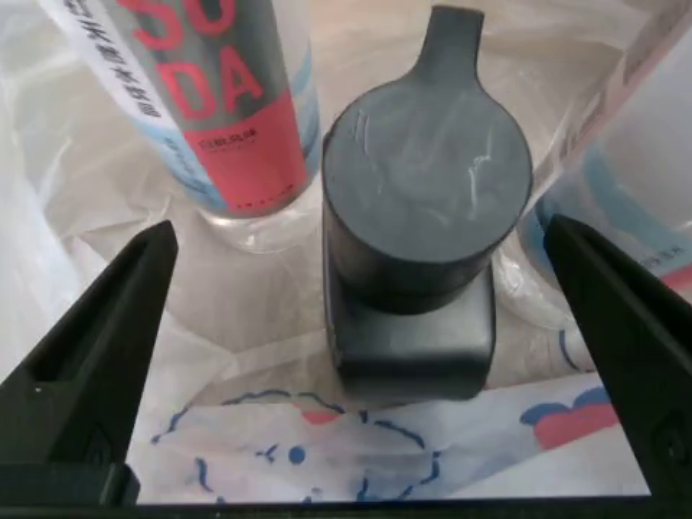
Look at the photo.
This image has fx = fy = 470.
- camera range to point (600, 209) (inches): 4.6
- point (152, 450) vs point (586, 67) nearer: point (152, 450)
- Euclidean distance point (600, 209) to point (371, 449) (inches): 3.8
- distance between point (152, 450) and point (72, 287) (inches): 2.3
- point (72, 287)/point (531, 61) closer to camera: point (72, 287)
- sensor-to-point (371, 449) distance (inches): 5.9
- point (516, 87) z distance from camera (inches): 9.1
